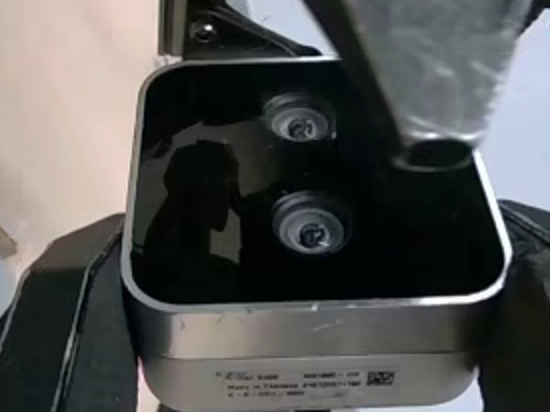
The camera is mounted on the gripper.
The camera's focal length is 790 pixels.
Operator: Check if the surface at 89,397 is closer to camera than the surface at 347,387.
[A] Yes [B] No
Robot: A
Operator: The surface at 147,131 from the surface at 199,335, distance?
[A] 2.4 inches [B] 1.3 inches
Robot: B
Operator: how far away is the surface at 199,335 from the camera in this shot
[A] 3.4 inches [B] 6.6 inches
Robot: A
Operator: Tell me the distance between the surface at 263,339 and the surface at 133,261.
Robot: 0.7 inches.
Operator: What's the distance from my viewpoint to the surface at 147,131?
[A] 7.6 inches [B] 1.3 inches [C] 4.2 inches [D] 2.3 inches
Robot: C
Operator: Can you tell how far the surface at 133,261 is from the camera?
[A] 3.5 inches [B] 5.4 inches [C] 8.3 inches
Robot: A
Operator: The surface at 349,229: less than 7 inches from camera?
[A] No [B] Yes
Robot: B
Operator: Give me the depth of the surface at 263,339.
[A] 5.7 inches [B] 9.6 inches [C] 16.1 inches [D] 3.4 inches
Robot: D
